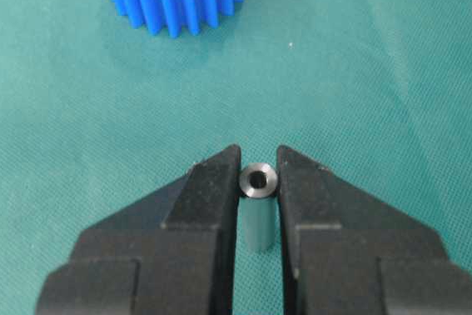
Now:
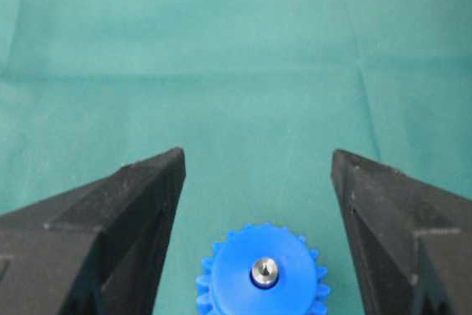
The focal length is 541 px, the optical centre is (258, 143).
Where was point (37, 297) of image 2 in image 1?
on the gripper
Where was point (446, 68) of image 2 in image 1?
out of view
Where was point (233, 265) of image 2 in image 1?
out of view
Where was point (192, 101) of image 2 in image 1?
out of view
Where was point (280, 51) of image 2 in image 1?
out of view
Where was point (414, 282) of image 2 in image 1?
on the gripper
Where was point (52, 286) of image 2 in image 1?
on the gripper
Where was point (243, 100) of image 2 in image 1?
out of view
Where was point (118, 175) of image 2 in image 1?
on the gripper
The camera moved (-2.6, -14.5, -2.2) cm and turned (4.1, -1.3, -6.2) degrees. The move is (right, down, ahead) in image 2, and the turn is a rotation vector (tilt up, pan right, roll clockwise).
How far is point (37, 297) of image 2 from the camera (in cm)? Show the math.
In image 1: it moves with the camera, so can't triangulate
Estimated depth ≈ 7.9 cm
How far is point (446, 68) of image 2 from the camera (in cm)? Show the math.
In image 1: out of view, so can't triangulate
Estimated depth ≈ 37.9 cm
